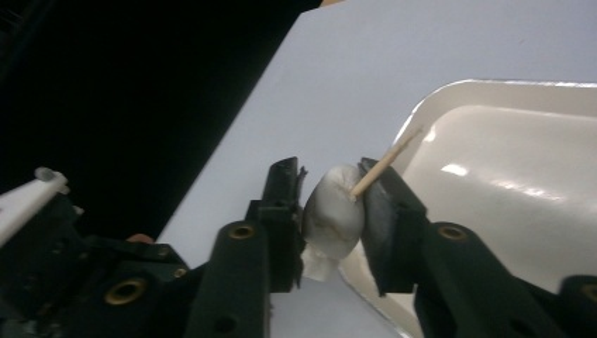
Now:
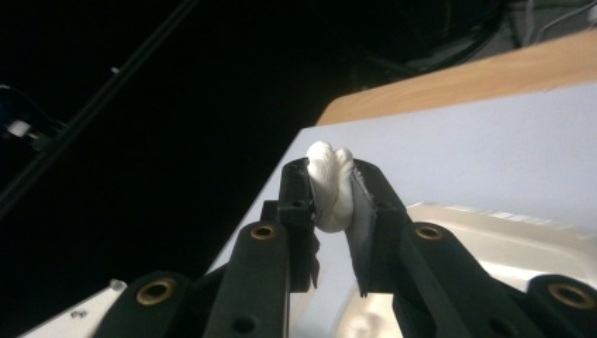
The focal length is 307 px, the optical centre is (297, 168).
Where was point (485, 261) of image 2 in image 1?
[556, 153]
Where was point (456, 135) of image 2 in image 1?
out of view
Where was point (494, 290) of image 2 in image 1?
on the gripper
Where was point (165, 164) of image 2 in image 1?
[146, 66]
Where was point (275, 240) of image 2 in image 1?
on the gripper
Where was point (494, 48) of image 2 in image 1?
out of view
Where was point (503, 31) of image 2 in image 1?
out of view
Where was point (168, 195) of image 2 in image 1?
[154, 102]
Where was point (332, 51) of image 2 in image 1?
out of view
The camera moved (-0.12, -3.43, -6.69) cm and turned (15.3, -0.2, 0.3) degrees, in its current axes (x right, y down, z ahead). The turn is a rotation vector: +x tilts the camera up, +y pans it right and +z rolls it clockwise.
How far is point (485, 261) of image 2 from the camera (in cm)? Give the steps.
In image 1: (556, 153)
Lens distortion: small
With the camera's turn undone = (556, 153) rotated by (-15.3, 0.2, -0.3) degrees = (564, 235)
Disparity in x = 564 − 485 = 79 px
Pixels from centre = 564 − 297 = 267 px
Depth = (focal length × move right − pixels from centre × move ahead) / disparity = (307 × (-0.12) − 267 × (-6.69)) / 79 = (-36.84 − (-1786.23)) / 79 = 1749.39 / 79 = 22.1 cm
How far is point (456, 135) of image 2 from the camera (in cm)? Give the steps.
In image 1: out of view, so can't triangulate
Depth ≈ 31.6 cm
